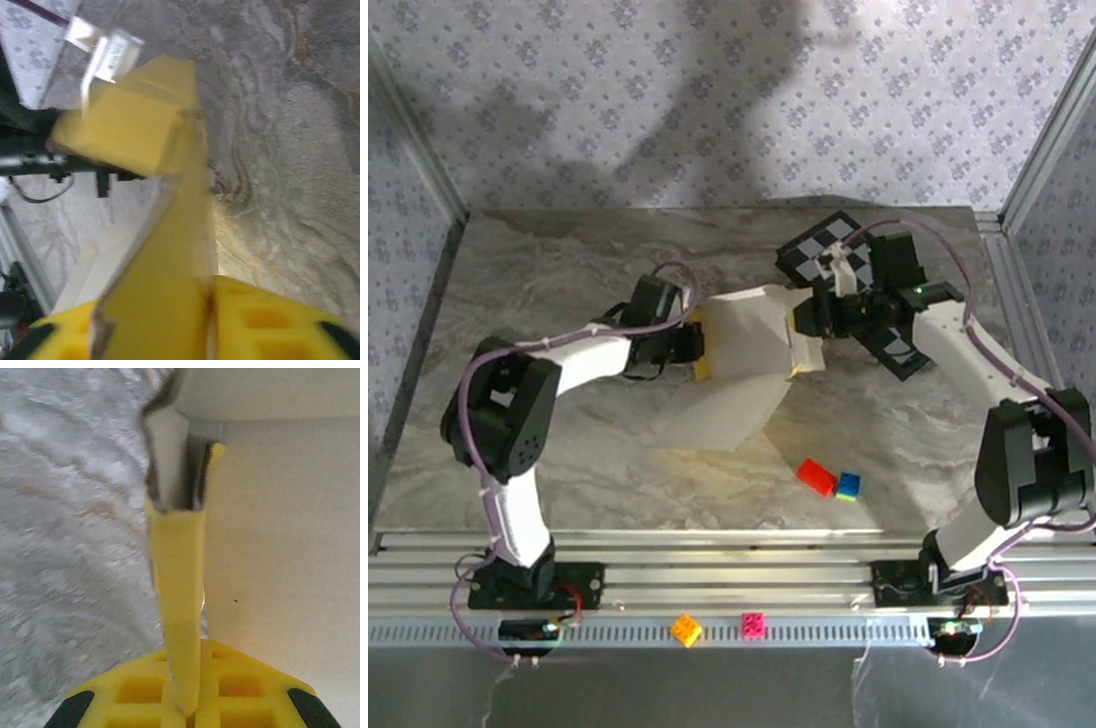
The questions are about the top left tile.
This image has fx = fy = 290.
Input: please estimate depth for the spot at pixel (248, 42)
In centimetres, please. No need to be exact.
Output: 32
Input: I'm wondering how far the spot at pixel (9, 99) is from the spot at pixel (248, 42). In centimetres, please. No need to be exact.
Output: 25
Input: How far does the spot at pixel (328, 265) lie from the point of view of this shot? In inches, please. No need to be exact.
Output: 9
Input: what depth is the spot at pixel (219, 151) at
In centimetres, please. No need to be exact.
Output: 32
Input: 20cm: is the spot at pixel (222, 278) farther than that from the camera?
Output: no
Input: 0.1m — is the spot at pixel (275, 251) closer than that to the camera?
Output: no
